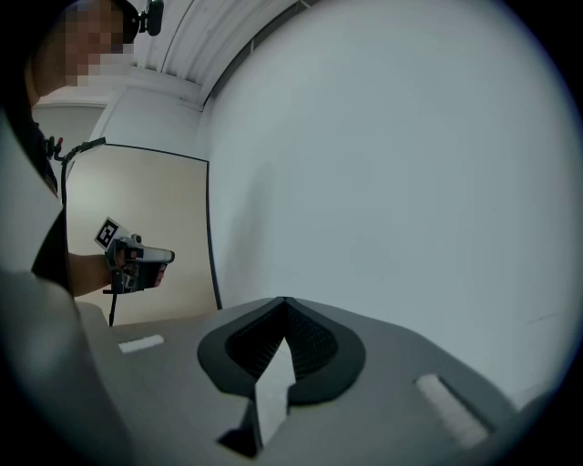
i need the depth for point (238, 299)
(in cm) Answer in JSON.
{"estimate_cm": 53.9}
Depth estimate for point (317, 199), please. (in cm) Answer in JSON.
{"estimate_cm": 29.5}
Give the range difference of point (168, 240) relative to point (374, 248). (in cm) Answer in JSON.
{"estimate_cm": 37.4}
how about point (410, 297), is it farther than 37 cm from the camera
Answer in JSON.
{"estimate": false}
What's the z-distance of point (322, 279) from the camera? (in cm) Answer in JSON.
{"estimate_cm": 28.2}
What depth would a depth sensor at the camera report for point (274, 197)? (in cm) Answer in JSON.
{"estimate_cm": 38.7}
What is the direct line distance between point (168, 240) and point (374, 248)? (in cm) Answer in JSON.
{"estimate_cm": 86.8}
